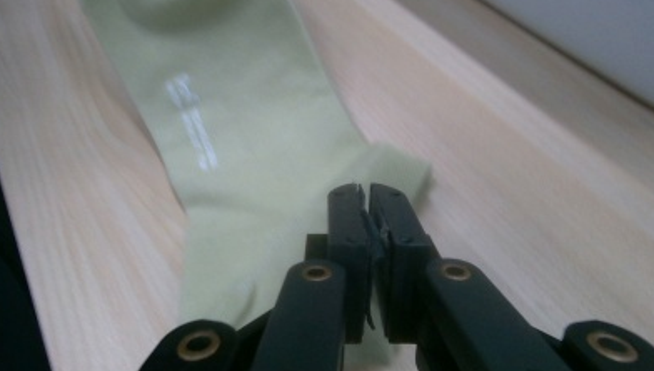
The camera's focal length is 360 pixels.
<question>What's the z-distance of the point at (104, 198) from the camera? Use a full sentence.</question>
<answer>The estimated depth of the point at (104, 198) from the camera is 15.3 centimeters.</answer>
<question>Quick one: depth of the point at (182, 346)? Use a full sentence.</question>
<answer>Seen from the camera, the point at (182, 346) lies at a depth of 5.6 centimeters.</answer>
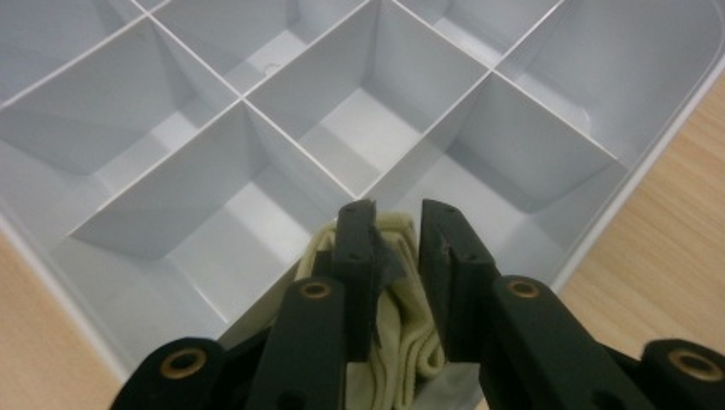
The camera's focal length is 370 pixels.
<question>What's the z-distance of the tray at (660, 140) from the camera? Use a full sentence.</question>
<answer>The estimated depth of the tray at (660, 140) from the camera is 11.6 centimeters.</answer>
<question>Quick one: depth of the point at (142, 354)? Use a full sentence.</question>
<answer>Seen from the camera, the point at (142, 354) lies at a depth of 10.1 centimeters.</answer>
